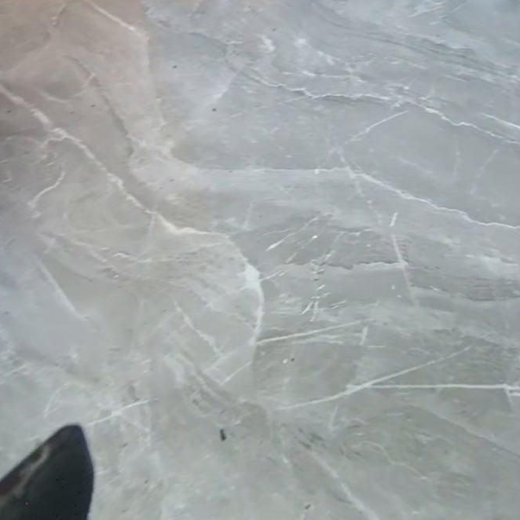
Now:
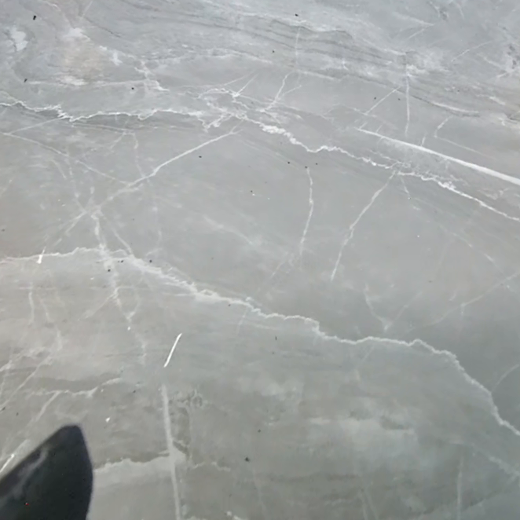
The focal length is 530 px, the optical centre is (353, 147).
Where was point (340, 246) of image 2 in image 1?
[475, 177]
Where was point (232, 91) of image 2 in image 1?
[403, 85]
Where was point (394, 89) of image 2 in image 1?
[504, 90]
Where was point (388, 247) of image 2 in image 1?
[502, 180]
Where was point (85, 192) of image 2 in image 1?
[331, 138]
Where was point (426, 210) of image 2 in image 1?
out of view
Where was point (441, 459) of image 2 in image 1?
out of view
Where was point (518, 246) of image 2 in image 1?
out of view
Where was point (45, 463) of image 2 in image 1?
on the gripper
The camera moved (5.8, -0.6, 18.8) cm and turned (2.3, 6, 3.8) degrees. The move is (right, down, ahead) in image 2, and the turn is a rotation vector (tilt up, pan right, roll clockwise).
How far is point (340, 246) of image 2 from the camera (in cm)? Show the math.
Match in image 1: (475, 177)
Lens distortion: small, but non-square pixels can throw off triangulation
Depth ≈ 22.1 cm
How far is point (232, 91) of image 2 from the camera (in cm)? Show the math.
Match in image 1: (403, 85)
Lens distortion: small
Without the rotation = (403, 85) rotated by (-2.3, -6, -3.8) degrees = (344, 105)
Shift in x = 344 - 232 = 112 px
Pixels from centre = 344 - 353 = -9 px
Depth = (focal length * move right - pixels from centre * move ahead) / shift = (530 * 5.8 - (-9) * 18.8) / 112 = (3074 - (-169.2)) / 112 = 3243.2 / 112 = 29.0 cm
